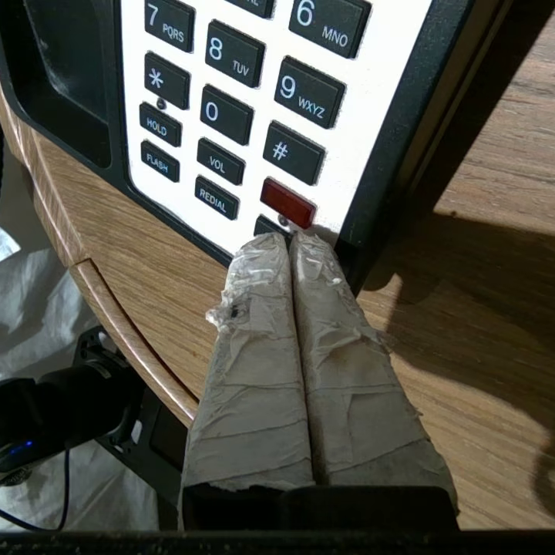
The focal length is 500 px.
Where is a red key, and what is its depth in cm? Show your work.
Pixel: (288, 202)
Edges: (262, 188), (313, 220)
Apparent span = √((313 − 262)² + (220 − 188)²) = 60 px
Actual span ≈ 1.4 cm
Distance = focal length × actual span / apparent span = 500 × 1.4 / 60 = 11.7 cm
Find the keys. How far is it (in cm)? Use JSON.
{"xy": [227, 116], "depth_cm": 10.9}
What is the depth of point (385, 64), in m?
0.083
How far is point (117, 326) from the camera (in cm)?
25.7
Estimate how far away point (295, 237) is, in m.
0.113
